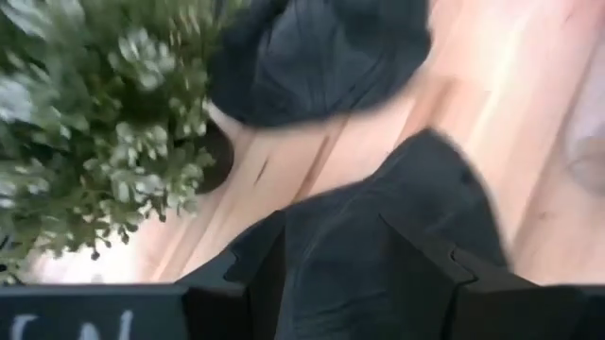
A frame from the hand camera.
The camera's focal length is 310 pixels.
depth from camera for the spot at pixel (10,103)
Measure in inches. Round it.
~4 inches

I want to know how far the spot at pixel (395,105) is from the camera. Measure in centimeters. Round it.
~26 centimeters

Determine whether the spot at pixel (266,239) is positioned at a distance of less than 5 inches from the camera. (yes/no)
Yes

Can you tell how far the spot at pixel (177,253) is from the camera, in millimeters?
~285 millimeters

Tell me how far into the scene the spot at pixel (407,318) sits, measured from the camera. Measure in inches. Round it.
~3 inches

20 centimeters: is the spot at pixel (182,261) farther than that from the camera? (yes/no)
Yes

